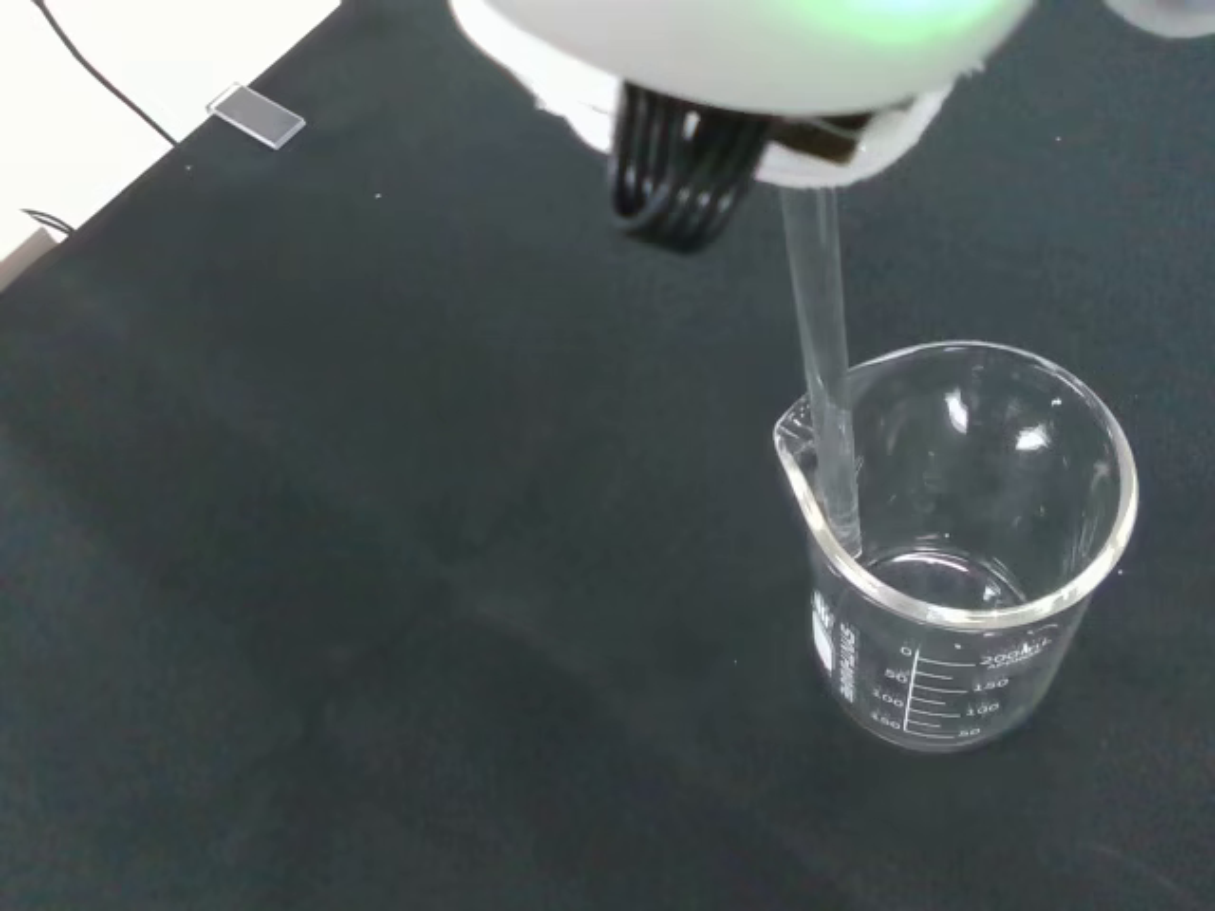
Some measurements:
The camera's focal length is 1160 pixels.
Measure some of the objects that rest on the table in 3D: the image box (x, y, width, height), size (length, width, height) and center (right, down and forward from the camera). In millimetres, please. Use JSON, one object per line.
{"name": "clear glass beaker", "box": [775, 342, 362, 410], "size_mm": [67, 66, 99], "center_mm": [81, 29, 284]}

